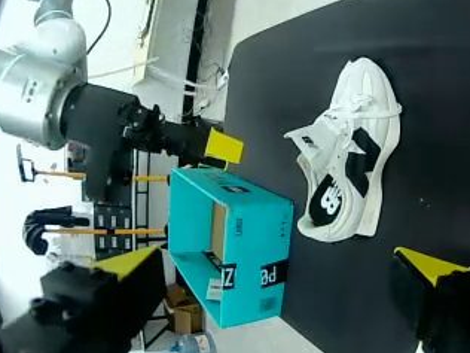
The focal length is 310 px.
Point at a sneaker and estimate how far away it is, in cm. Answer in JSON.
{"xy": [350, 142], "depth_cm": 43.6}
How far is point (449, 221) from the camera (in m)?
0.367
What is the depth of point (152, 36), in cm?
254.6
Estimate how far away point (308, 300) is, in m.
0.592
